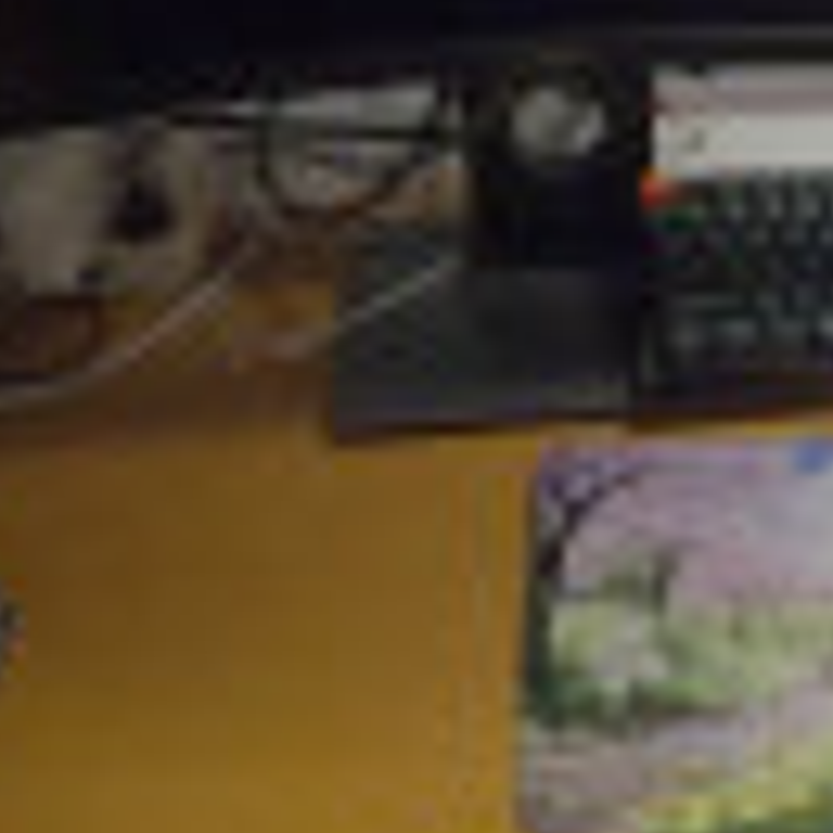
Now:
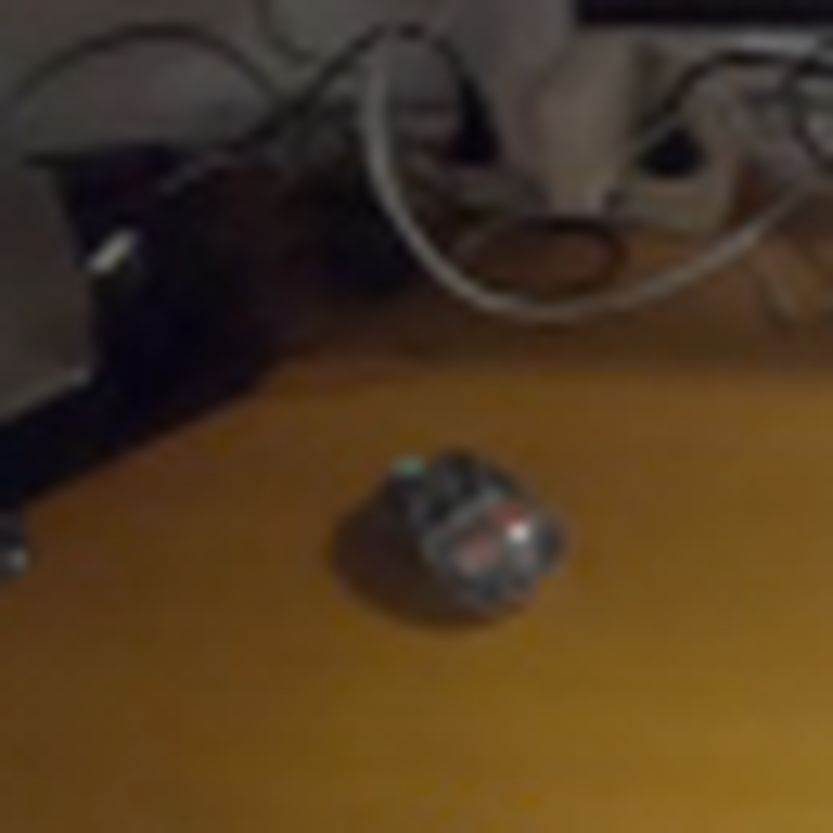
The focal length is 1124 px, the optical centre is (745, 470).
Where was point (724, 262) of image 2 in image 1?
[186, 321]
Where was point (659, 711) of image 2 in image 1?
[92, 778]
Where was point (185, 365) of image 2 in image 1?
out of view
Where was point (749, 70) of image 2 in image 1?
[198, 128]
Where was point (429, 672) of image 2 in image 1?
out of view
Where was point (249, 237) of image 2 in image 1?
out of view
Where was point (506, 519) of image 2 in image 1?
out of view
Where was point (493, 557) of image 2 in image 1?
out of view
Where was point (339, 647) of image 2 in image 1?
out of view
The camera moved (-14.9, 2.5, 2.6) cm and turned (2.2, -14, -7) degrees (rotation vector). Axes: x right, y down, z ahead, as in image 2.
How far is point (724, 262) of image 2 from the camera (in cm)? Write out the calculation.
Match in image 1: (186, 321)
Lens distortion: too large to triangulate
Depth ≈ 64.0 cm
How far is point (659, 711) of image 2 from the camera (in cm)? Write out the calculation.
Match in image 1: (92, 778)
Lens distortion: too large to triangulate
Depth ≈ 41.9 cm
